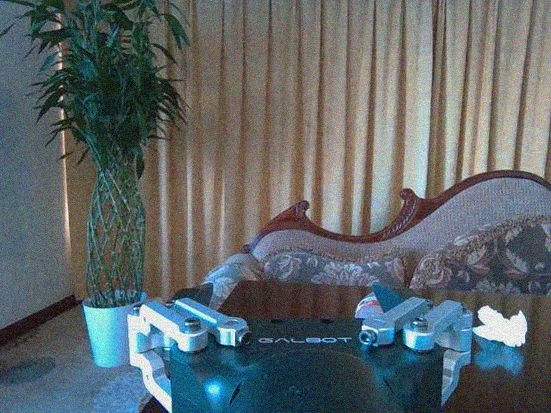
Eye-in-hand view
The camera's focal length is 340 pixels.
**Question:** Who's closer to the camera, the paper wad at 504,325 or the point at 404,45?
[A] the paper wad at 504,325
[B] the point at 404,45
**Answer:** [A]

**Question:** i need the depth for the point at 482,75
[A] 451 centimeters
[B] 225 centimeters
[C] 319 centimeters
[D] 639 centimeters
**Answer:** [B]

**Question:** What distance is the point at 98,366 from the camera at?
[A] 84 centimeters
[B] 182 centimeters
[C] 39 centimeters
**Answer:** [B]

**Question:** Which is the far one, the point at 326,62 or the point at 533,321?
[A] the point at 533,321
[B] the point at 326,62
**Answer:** [B]

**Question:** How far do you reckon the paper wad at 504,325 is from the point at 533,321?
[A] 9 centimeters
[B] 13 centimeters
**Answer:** [B]

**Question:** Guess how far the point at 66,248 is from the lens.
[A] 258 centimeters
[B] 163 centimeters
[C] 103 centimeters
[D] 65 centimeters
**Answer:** [A]

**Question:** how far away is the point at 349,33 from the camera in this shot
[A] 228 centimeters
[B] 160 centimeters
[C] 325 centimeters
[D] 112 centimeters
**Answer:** [A]

